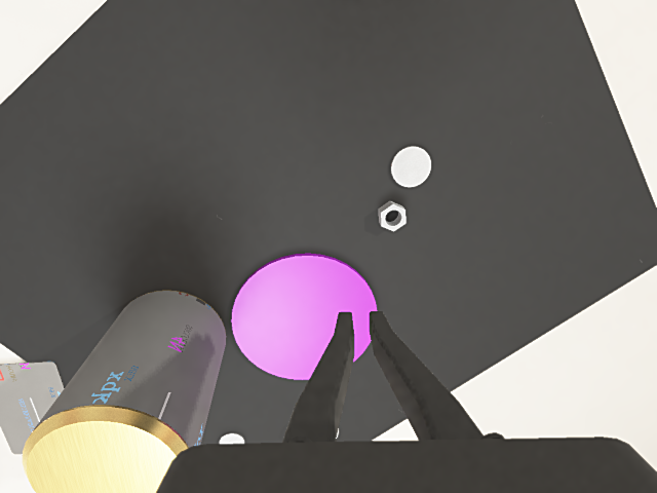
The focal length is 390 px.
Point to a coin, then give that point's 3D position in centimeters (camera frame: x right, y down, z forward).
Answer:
(411, 166), at (5.2, -5.0, 24.4)

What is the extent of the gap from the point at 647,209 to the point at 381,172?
0.19 m

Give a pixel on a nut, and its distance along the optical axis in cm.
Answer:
(394, 223), 25.4 cm

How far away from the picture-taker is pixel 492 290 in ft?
0.94

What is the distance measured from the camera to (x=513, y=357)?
117.5 centimetres

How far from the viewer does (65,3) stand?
19.9cm

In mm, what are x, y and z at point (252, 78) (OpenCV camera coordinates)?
(-43, -94, 218)

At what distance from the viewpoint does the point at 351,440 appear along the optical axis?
332mm

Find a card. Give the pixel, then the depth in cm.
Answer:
(26, 399), 28.5 cm

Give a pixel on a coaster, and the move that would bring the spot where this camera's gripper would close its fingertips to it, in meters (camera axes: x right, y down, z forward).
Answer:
[299,312], offset (-0.034, 0.015, 0.114)

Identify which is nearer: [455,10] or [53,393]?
[455,10]

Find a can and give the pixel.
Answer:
(131, 401)

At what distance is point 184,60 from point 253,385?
228 mm

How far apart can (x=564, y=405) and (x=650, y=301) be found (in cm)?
41.9

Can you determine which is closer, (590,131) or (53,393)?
(590,131)

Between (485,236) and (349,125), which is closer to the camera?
(349,125)

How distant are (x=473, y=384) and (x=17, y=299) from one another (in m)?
1.22

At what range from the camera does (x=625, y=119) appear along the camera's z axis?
924 millimetres

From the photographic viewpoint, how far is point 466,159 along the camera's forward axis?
9.74 inches

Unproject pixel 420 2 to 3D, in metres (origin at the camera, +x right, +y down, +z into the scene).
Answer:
(0.050, -0.133, 0.211)

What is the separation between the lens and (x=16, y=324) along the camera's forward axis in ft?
0.86

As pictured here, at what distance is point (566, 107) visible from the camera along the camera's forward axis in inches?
9.46
